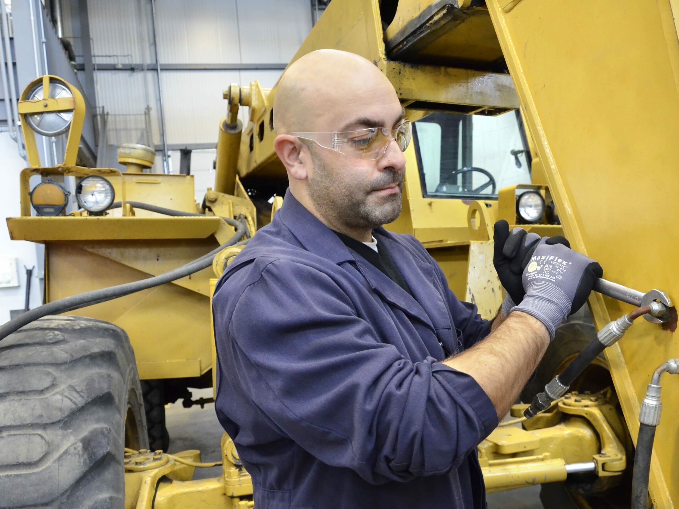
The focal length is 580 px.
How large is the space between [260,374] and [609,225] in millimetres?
850

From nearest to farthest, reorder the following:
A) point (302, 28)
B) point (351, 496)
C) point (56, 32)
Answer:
1. point (351, 496)
2. point (56, 32)
3. point (302, 28)

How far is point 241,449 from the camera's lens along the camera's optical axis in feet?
4.49

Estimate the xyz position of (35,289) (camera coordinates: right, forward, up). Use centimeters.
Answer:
(-425, 849, -49)

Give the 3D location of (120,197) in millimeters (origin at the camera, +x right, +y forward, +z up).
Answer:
(-1033, 2839, 270)

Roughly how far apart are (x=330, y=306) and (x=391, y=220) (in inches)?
14.2

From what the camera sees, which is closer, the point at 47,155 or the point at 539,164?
the point at 539,164

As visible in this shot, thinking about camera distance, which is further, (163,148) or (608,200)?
(163,148)

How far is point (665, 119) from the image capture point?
1121 mm

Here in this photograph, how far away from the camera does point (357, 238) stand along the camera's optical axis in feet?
4.84

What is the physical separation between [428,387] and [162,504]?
1.30m

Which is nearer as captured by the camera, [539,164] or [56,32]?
[539,164]

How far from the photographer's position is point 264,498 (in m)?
1.35

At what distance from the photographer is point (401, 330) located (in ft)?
4.22

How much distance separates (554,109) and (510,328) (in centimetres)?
59

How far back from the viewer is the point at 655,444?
1.28 meters

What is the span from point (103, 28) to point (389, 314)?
1423cm

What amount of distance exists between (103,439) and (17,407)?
253 mm

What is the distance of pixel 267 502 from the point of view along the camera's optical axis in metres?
1.33

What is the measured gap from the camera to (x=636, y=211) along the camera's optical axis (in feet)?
4.03

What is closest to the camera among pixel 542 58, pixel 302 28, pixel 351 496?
pixel 351 496

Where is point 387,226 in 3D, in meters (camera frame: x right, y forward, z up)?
(0.30, 3.60, 0.18)

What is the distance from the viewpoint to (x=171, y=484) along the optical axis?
2034 millimetres
